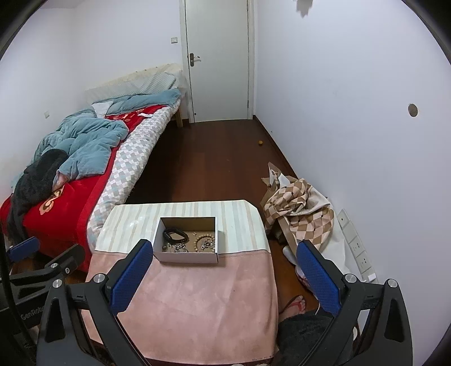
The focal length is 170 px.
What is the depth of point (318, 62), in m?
0.701
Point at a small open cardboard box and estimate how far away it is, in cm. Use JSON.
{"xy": [188, 256], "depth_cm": 42.9}
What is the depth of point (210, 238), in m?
0.525
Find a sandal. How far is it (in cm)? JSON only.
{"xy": [296, 305], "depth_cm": 65.3}
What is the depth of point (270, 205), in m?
0.901
